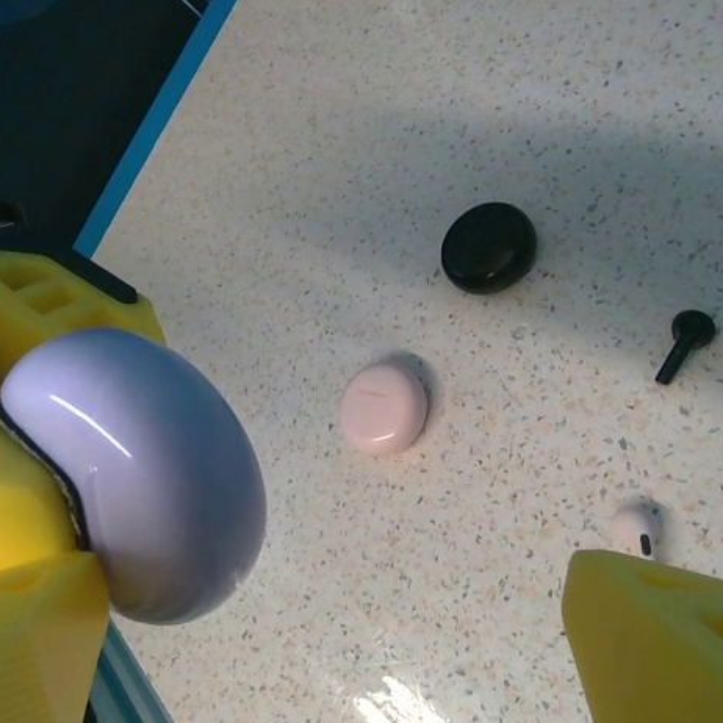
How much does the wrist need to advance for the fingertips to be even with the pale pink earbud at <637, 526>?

4.4 inches

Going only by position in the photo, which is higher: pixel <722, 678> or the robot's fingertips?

The robot's fingertips

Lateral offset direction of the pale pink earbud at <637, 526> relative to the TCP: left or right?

Right

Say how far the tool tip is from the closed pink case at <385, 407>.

8.6 inches

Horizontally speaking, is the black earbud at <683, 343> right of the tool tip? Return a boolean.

True

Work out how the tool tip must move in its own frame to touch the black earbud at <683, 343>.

5.6 inches right; 1.2 inches down; 6.0 inches forward

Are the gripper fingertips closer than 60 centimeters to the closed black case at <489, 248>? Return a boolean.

True

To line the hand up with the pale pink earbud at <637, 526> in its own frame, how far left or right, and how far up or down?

4.7 inches right; 3.6 inches down

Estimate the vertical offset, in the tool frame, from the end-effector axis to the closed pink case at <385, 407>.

3.5 inches down

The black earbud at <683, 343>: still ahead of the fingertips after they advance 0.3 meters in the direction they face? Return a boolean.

False

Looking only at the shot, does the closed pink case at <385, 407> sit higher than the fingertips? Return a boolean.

True

